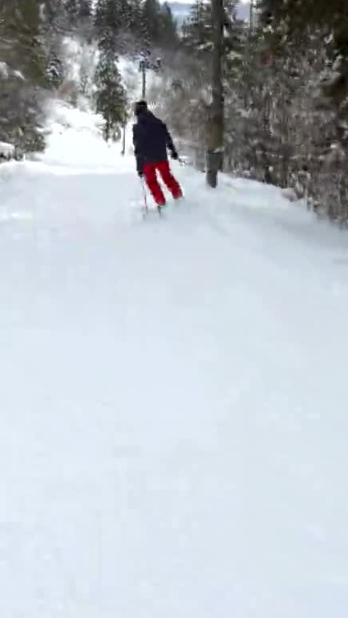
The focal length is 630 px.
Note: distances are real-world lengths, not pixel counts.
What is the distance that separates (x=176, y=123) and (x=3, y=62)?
10.5 meters

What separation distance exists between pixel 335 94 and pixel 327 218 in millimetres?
2274

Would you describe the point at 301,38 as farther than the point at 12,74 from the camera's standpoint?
No

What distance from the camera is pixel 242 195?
1273 cm

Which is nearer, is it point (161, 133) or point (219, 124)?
point (161, 133)

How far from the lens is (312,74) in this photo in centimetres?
1543

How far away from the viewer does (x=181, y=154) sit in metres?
33.1

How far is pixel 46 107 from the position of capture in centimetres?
4948

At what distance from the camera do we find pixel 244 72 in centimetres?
2105

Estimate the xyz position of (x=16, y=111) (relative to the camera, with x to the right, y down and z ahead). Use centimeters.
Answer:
(-751, -942, 2947)

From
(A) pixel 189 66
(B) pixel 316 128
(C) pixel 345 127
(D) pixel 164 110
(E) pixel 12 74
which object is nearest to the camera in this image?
(C) pixel 345 127

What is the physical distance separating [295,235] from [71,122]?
215 ft

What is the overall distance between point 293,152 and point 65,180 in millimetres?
6524

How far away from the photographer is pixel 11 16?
3440 centimetres

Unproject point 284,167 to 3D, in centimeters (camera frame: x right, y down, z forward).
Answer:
(340, -437, 1929)

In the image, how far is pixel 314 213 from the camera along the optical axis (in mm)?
11279

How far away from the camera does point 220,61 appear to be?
1248 centimetres

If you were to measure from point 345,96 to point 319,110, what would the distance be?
3227 mm

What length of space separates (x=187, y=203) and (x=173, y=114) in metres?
26.2

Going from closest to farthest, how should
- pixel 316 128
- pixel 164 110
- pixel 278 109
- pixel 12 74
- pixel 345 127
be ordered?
1. pixel 345 127
2. pixel 316 128
3. pixel 278 109
4. pixel 12 74
5. pixel 164 110

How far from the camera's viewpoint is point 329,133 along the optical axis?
1195 centimetres

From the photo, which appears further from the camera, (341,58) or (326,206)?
(326,206)

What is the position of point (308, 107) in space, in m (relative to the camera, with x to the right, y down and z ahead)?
(3.14, -4.70, 14.49)
